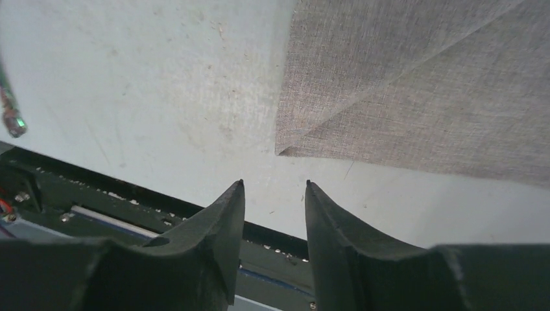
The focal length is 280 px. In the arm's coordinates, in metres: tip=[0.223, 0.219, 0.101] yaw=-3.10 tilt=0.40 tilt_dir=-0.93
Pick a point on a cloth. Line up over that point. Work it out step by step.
Cloth: at (415, 93)
Spot straight below the gripper: (301, 116)
Gap right in the picture ≈ 0.080 m
Gap up in the picture ≈ 0.027 m
Picture right, in the arm's axes = (cos(yaw), sin(yaw)) = (cos(-3.10), sin(-3.10)) = (-0.999, -0.042)
Picture up, in the arm's axes = (-sin(yaw), cos(yaw)) = (0.042, -0.999)
Move = gap right * picture right + gap up * picture up = 0.080 * (-0.999, -0.042) + 0.027 * (0.042, -0.999) = (-0.079, -0.030) m
Target = tip + move = (0.223, 0.219) + (-0.079, -0.030) = (0.144, 0.189) m
Length of the move = sqrt((-0.079)^2 + (-0.030)^2) = 0.085 m
Lined up to begin with (within 0.02 m)? 0.085 >= 0.02, so no
